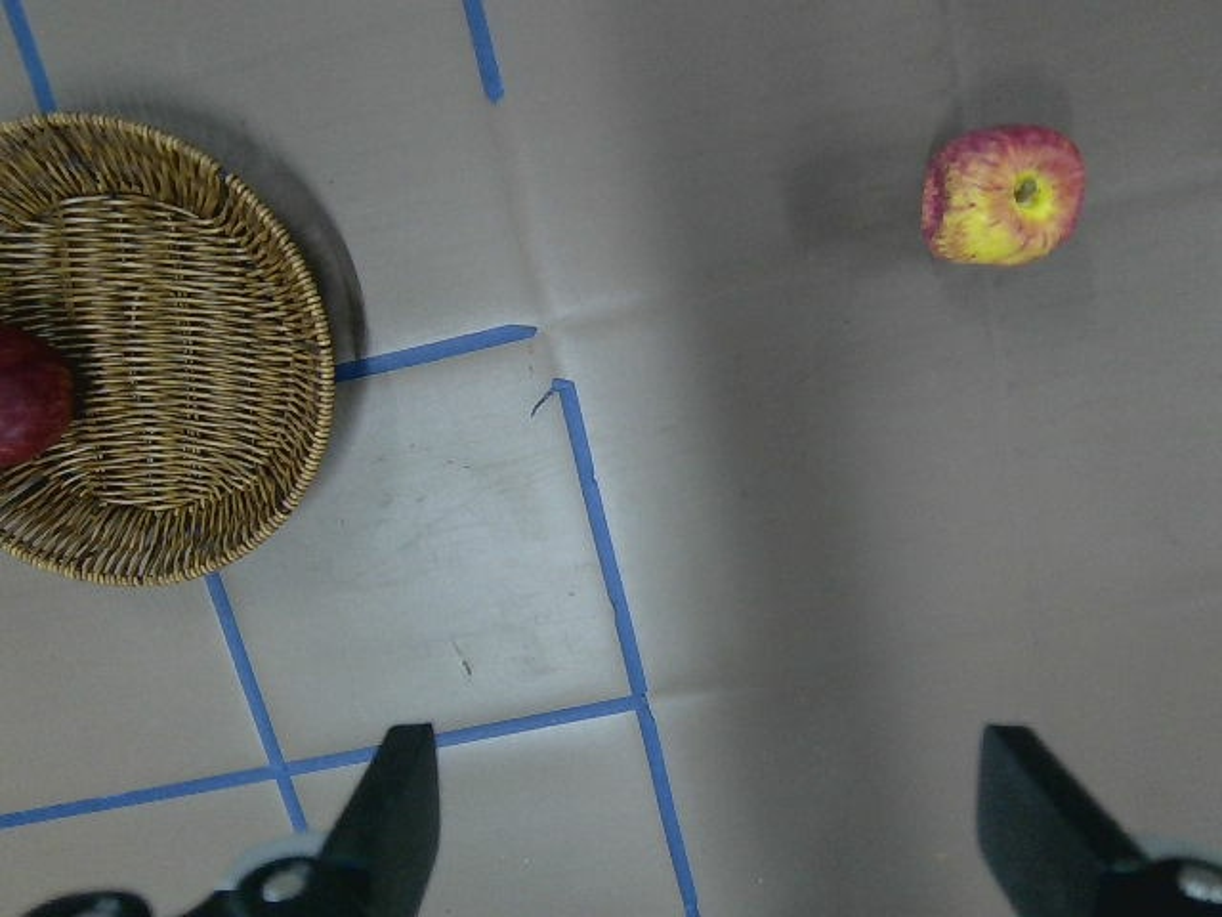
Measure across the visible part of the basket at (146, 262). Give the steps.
Physical size ≈ 23.9 cm
Edges: (167, 136), (167, 581)
Apparent size = 581 − 136 = 445 px
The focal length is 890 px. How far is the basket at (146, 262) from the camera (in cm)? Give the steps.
Depth = focal length × physical size ÷ apparent size = 890 × 23.9 ÷ 445 = 47.8 cm
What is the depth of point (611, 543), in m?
0.532
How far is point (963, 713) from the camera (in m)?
0.556
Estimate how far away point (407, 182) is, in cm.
48.1
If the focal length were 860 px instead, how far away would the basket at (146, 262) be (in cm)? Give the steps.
Depth = focal length × physical size ÷ apparent size = 860 × 23.9 ÷ 445 = 46.2 cm
